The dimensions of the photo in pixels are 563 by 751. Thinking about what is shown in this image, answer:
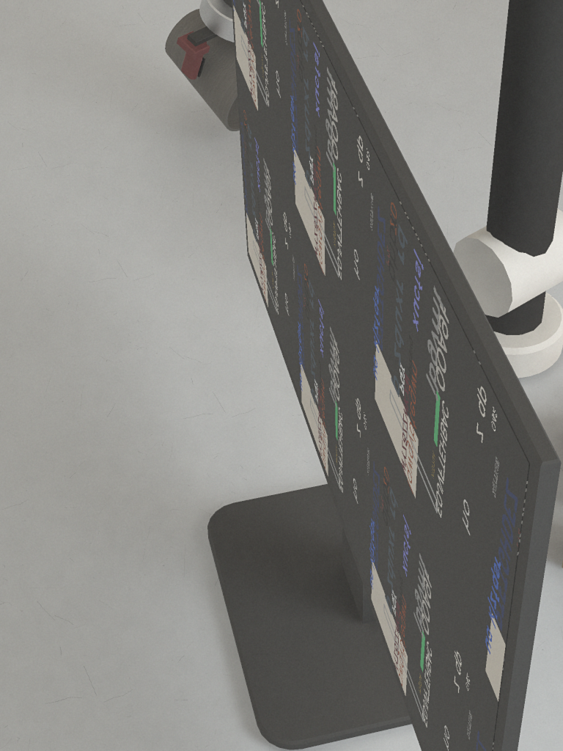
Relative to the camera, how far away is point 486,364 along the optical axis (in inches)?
22.58

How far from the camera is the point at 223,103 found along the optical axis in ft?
4.592

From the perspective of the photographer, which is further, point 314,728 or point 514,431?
point 314,728

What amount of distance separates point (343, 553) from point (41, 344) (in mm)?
370

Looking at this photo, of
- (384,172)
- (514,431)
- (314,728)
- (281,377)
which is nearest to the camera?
(514,431)

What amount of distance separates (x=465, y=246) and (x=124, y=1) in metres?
0.707

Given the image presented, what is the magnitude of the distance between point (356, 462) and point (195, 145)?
26.59 inches

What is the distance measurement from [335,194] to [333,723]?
14.84 inches

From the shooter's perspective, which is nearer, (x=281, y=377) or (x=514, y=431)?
(x=514, y=431)

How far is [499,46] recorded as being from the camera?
1595 millimetres

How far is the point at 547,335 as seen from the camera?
1.203 metres

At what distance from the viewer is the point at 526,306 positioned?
1.184 meters

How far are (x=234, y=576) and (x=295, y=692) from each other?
0.362 feet

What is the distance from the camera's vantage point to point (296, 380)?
1.053m

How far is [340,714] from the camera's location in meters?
0.975

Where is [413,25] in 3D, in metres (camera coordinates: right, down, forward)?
(0.150, -0.397, 1.633)

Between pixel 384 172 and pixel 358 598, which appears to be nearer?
pixel 384 172

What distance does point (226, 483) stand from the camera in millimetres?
1142

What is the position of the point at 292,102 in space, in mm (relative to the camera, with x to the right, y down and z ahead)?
(7, -165, 868)

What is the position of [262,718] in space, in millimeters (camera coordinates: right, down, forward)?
(-13, 232, 975)

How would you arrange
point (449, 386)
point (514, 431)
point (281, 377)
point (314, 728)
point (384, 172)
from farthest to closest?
point (281, 377)
point (314, 728)
point (384, 172)
point (449, 386)
point (514, 431)

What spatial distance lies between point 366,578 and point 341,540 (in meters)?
0.164

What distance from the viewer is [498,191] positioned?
1.115 m
